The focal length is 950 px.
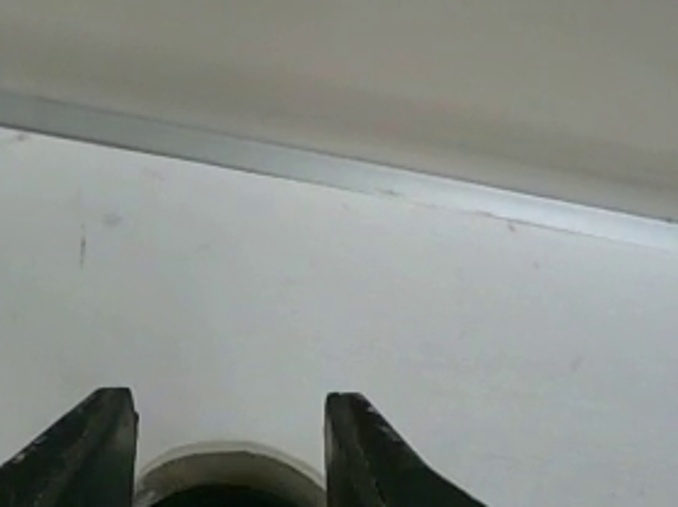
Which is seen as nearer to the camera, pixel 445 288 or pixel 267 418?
pixel 267 418

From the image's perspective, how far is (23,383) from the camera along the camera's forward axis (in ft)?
1.424

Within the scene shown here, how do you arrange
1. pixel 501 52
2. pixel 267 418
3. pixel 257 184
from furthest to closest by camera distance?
pixel 257 184 > pixel 501 52 > pixel 267 418

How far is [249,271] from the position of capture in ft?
1.601

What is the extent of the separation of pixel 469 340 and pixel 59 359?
0.205 meters

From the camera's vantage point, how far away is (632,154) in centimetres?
53.8

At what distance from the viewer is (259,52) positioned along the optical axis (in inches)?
19.69

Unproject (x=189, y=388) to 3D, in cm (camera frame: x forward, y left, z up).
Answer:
(44.8, 7.2, -6.5)

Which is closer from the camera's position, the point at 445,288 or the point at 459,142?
the point at 445,288

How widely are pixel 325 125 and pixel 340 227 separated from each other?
0.066 meters

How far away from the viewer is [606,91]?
498 millimetres

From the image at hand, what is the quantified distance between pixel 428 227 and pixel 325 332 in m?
0.089

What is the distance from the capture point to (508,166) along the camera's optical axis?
55.7 cm

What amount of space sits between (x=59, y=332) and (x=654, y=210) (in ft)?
1.119

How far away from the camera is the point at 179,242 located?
490 millimetres

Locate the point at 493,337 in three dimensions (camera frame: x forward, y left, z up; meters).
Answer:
(0.494, -0.079, -0.044)

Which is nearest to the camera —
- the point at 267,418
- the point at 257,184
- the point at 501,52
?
the point at 267,418

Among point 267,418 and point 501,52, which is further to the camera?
point 501,52

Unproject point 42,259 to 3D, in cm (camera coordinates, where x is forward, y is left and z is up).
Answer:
(47.1, 15.0, -0.3)

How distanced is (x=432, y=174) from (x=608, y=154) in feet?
0.314

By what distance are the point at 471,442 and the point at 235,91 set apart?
227mm

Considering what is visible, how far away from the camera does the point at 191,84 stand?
0.526 meters

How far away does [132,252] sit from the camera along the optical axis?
48.2cm
